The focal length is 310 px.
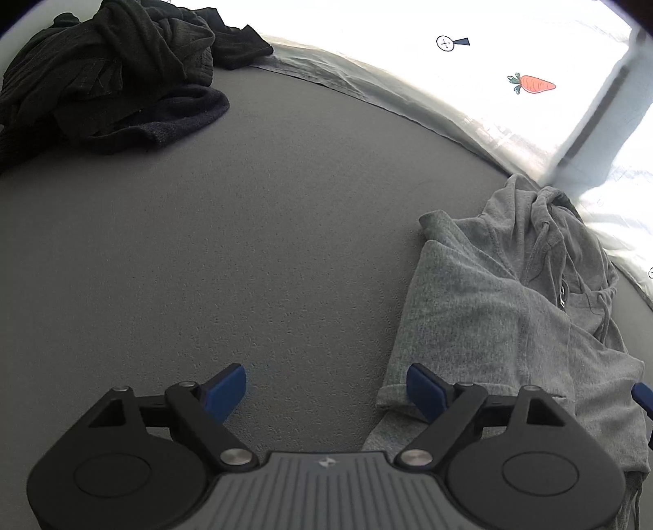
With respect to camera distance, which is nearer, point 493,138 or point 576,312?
point 576,312

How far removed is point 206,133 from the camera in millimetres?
284

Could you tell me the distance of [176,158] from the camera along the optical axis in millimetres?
253

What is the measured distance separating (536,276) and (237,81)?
1.614 ft

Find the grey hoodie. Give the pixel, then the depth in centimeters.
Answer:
[510,294], 17.8 centimeters

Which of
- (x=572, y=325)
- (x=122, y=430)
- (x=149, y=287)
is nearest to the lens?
(x=122, y=430)

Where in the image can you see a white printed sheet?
(510, 53)

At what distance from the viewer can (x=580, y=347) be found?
20.9cm

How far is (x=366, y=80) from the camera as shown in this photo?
1.333 ft

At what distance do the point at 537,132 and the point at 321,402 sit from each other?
1.579 ft

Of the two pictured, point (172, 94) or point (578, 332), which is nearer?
point (578, 332)

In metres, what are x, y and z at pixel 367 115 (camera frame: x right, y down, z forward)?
(0.060, -0.257, 0.375)

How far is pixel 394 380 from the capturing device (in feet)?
0.543

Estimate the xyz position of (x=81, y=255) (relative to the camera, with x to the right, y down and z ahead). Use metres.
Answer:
(-0.191, -0.033, 0.180)

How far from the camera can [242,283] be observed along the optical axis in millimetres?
198

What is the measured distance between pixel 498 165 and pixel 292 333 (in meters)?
0.413

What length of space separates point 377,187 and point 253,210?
125 mm

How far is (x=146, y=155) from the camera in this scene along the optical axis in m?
0.250

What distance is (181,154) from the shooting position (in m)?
0.258
